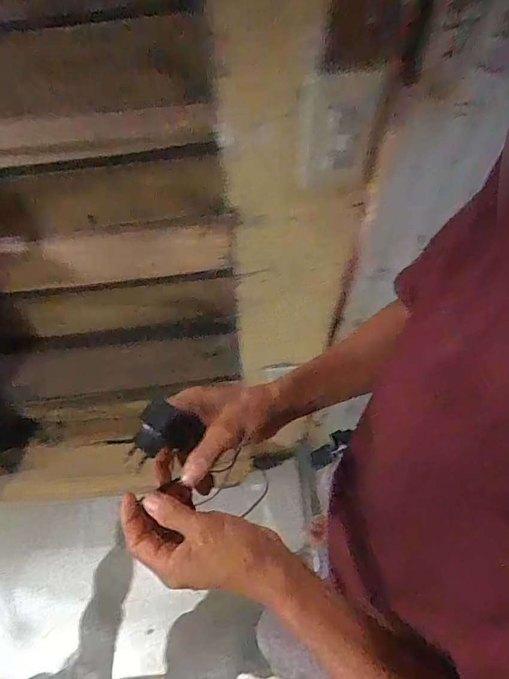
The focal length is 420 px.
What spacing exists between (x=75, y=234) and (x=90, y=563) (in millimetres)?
1000

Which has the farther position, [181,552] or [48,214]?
[48,214]

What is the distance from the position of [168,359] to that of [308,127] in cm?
95.9

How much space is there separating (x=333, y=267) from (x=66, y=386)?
927 millimetres

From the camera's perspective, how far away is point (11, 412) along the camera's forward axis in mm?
1166

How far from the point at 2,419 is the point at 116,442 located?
0.308 meters

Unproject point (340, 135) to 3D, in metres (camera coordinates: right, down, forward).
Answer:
(0.082, -0.195, 0.404)

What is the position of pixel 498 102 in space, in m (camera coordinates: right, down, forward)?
(0.209, -0.203, 0.363)

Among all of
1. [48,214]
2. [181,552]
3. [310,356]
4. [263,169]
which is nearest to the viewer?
[181,552]

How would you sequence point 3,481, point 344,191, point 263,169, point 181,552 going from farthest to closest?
point 3,481 > point 344,191 > point 263,169 > point 181,552

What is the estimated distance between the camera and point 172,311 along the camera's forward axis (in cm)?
119.1

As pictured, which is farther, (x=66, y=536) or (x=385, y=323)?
(x=66, y=536)

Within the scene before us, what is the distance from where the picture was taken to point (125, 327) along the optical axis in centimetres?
117.3

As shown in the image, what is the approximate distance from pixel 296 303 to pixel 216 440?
34.1 cm

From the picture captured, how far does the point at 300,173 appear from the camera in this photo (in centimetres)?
43.8

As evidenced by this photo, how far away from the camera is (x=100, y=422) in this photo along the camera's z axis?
1.227m

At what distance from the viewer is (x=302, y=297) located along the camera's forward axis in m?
0.661

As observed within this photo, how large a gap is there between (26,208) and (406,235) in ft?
2.855

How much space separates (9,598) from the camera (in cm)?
125.5

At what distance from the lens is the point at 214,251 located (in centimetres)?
108.8

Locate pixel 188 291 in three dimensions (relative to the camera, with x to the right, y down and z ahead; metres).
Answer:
(-0.179, -0.132, 1.161)

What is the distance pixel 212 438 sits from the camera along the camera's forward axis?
38.1cm
